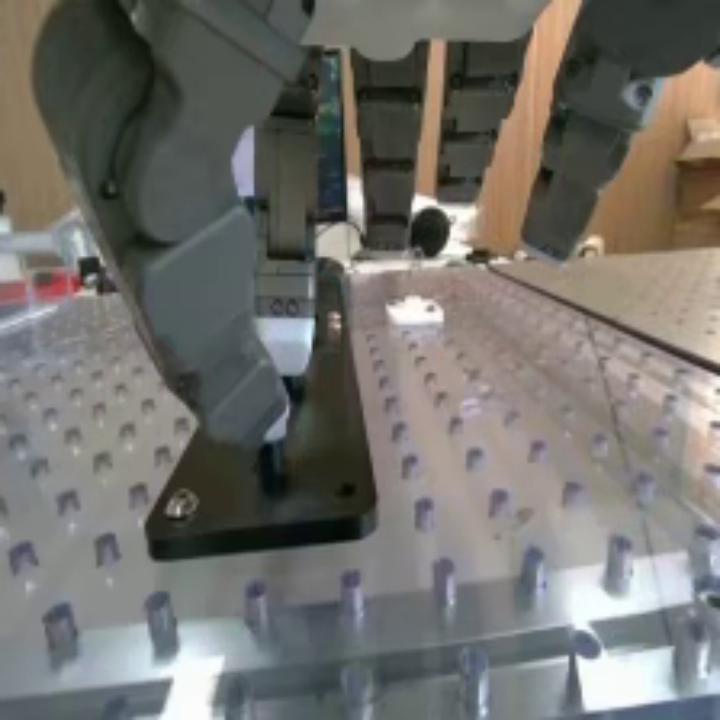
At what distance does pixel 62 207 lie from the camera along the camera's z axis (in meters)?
2.619

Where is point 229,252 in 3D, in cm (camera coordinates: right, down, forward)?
(-2.4, -1.4, 7.7)

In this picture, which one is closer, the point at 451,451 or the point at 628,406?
the point at 451,451

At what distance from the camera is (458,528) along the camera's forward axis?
0.132 meters

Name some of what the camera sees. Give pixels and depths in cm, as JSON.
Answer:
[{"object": "bar", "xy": [329, 483], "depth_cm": 14.1}]

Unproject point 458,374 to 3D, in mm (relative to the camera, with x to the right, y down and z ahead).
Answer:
(50, 6, 238)

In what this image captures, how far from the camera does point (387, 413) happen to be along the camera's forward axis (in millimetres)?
203

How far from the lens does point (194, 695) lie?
0.302ft

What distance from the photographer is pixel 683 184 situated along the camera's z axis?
284.3 centimetres

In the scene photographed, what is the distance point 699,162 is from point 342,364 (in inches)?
131.59

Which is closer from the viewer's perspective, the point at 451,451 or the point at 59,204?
the point at 451,451

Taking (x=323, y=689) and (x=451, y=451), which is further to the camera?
(x=451, y=451)

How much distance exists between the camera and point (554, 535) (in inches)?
4.99

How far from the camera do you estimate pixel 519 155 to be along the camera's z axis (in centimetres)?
269.9

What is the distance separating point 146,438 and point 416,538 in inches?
5.12

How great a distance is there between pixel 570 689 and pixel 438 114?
9.194 feet

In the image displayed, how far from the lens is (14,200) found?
2582 mm
